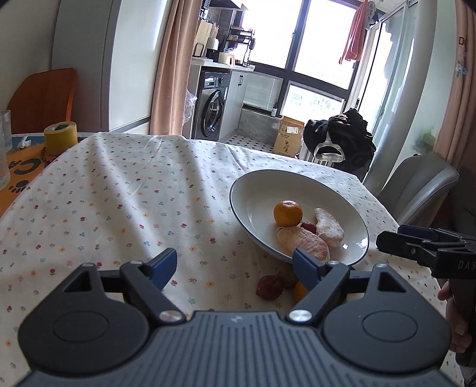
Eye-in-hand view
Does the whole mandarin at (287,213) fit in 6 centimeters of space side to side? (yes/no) yes
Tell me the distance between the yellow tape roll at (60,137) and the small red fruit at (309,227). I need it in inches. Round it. My estimate is 19 inches.
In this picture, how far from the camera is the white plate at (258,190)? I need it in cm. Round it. About 33 centimeters from the camera.
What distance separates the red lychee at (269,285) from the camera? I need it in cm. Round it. Maybe 20 centimeters.
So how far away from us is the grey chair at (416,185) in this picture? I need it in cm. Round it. I'd say 86 centimeters.
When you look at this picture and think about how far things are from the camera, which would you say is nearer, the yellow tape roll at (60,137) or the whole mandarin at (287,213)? It looks like the whole mandarin is nearer.
